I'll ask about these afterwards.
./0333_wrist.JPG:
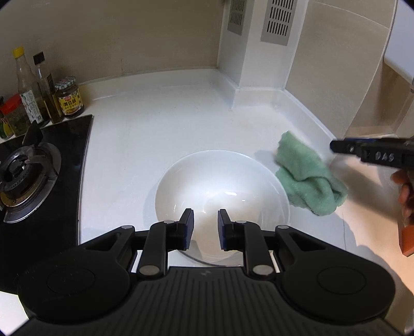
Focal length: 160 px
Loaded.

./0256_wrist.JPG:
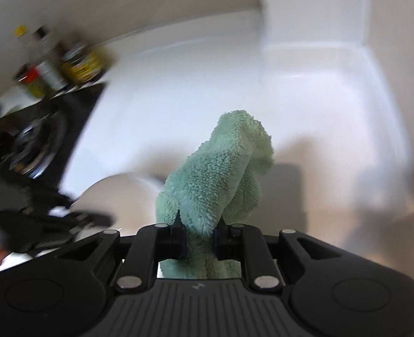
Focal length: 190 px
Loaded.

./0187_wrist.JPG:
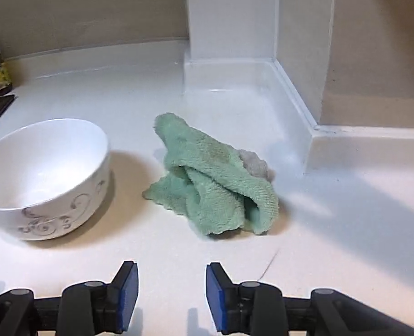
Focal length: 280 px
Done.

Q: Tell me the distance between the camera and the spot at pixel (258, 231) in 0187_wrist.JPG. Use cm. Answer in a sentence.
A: By my estimate, the spot at pixel (258, 231) in 0187_wrist.JPG is 26.4 cm from the camera.
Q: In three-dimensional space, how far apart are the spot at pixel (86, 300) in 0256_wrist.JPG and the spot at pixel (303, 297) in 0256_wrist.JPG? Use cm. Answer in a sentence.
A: A string stretched from the spot at pixel (86, 300) in 0256_wrist.JPG to the spot at pixel (303, 297) in 0256_wrist.JPG would measure 6.5 cm.
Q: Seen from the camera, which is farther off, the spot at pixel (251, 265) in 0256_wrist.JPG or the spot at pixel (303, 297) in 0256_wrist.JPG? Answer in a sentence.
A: Ranking the spot at pixel (251, 265) in 0256_wrist.JPG and the spot at pixel (303, 297) in 0256_wrist.JPG by depth, the farther comes out as the spot at pixel (251, 265) in 0256_wrist.JPG.
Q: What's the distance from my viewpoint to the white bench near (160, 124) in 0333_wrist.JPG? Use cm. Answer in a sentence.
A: The estimated depth of the white bench near (160, 124) in 0333_wrist.JPG from the camera is 34.8 cm.
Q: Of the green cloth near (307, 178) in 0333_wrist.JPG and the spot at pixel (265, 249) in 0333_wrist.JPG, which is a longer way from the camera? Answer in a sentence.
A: Between the green cloth near (307, 178) in 0333_wrist.JPG and the spot at pixel (265, 249) in 0333_wrist.JPG, the object deeper in the scene is the green cloth near (307, 178) in 0333_wrist.JPG.
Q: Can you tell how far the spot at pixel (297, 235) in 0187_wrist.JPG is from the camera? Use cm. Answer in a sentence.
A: The distance between the lens and the spot at pixel (297, 235) in 0187_wrist.JPG is 27.0 cm.
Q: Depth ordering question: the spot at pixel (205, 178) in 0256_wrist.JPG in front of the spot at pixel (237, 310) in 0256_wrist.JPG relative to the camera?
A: no
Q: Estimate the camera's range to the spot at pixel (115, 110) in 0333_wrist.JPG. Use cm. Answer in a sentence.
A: In camera coordinates, the spot at pixel (115, 110) in 0333_wrist.JPG has a depth of 36.1 cm.
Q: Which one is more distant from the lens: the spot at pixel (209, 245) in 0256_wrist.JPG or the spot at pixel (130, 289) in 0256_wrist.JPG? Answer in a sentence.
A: Looking at the spot at pixel (209, 245) in 0256_wrist.JPG and the spot at pixel (130, 289) in 0256_wrist.JPG, the one further back is the spot at pixel (209, 245) in 0256_wrist.JPG.
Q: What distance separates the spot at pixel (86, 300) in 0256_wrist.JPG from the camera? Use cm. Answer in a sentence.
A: The range from the camera to the spot at pixel (86, 300) in 0256_wrist.JPG is 4.1 cm.
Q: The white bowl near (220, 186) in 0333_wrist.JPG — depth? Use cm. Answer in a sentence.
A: The white bowl near (220, 186) in 0333_wrist.JPG lies at roughly 24.5 cm from the camera.
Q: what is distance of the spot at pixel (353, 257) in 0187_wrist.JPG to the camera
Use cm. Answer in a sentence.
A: The camera sees the spot at pixel (353, 257) in 0187_wrist.JPG at a depth of 24.7 cm.
